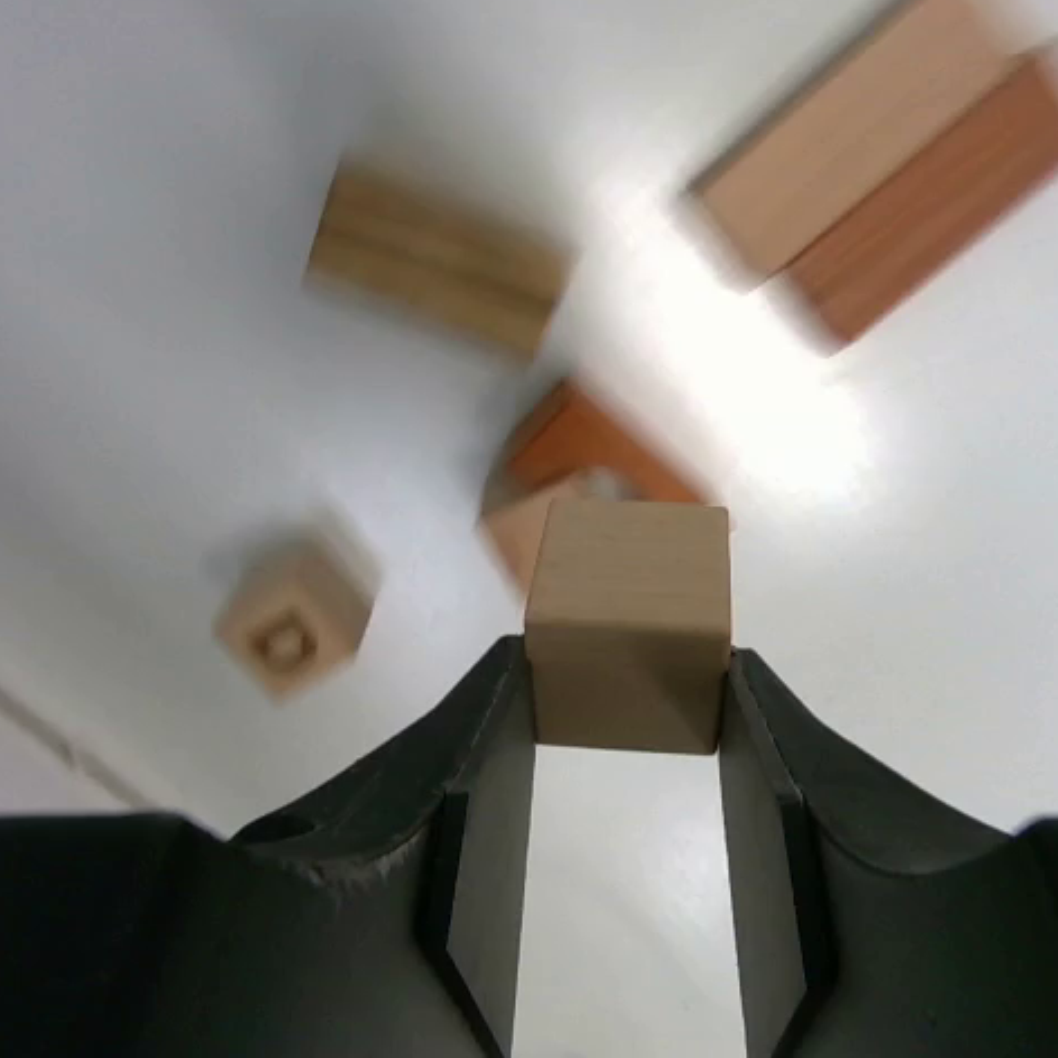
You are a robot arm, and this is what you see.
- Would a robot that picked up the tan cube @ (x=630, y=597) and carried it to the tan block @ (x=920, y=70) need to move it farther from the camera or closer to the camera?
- farther
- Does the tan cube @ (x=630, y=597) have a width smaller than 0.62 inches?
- no
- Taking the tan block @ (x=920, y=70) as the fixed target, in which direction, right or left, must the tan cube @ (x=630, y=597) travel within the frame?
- right
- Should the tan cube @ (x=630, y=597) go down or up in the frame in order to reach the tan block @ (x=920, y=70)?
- up
